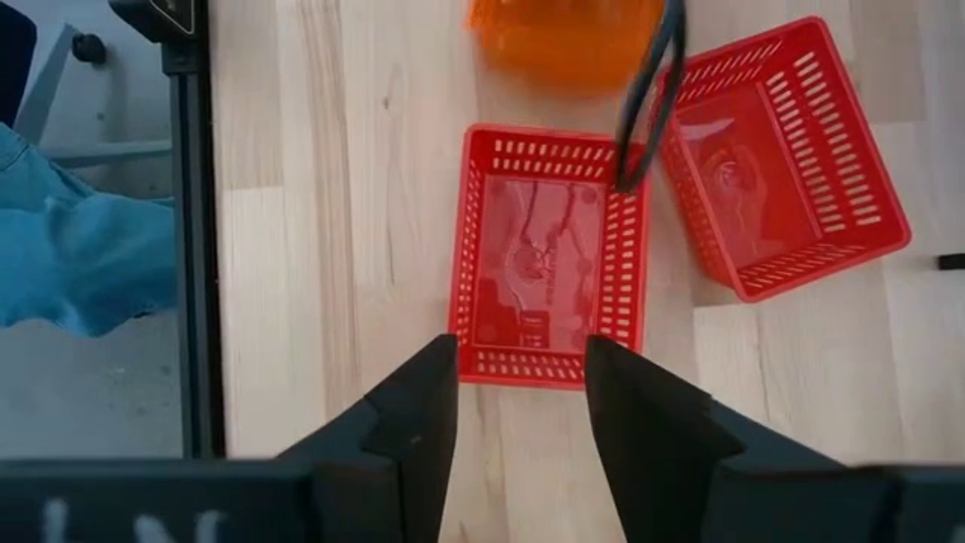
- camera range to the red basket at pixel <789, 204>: 35 cm
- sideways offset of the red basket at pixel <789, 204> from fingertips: right by 21 cm
